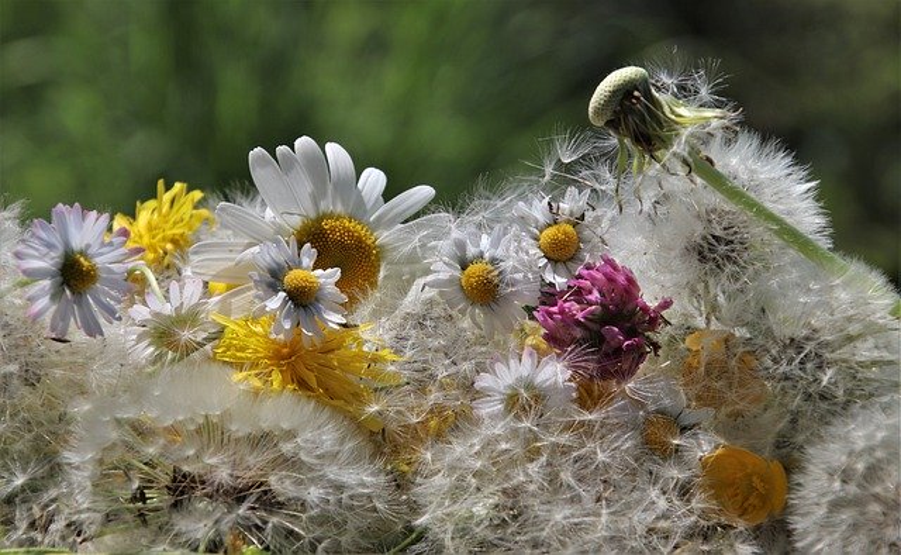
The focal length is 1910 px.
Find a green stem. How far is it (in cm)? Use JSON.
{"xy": [776, 221], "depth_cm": 35.5}
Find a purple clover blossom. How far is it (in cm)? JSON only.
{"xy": [601, 321], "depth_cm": 35.5}
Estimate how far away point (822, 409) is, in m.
0.353
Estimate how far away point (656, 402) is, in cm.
35.5
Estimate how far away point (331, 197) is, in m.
0.371
